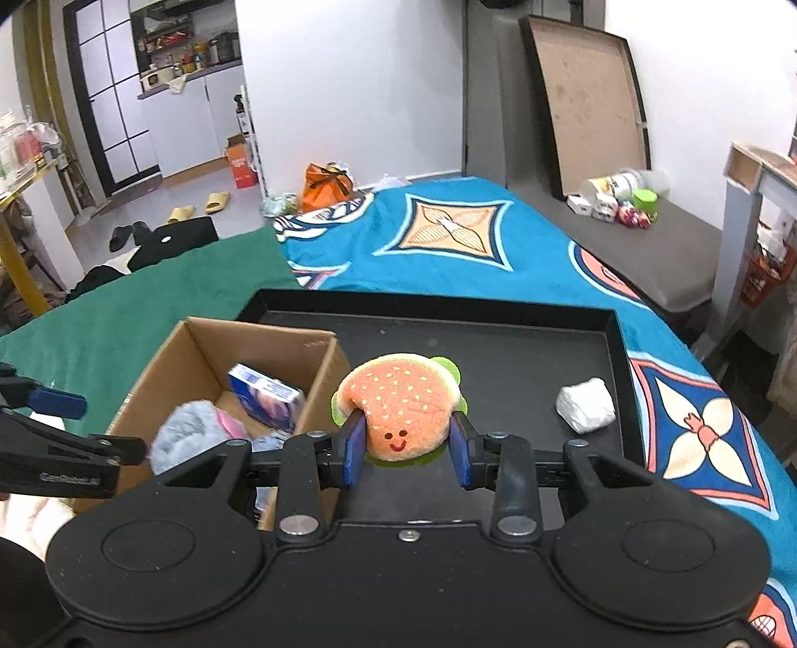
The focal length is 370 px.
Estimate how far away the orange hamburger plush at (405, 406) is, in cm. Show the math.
Real size ≈ 5.1 cm
Edge pixels: (333, 412), (460, 402)
Size in pixels = √((460 - 333)² + (412 - 402)²) = 127 px
Distance = focal length · real size / size in pixels = 370 · 5.1 / 127 = 14.9 cm
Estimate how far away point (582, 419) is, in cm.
27.7
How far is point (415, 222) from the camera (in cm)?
57.1
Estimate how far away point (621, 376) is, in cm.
30.7
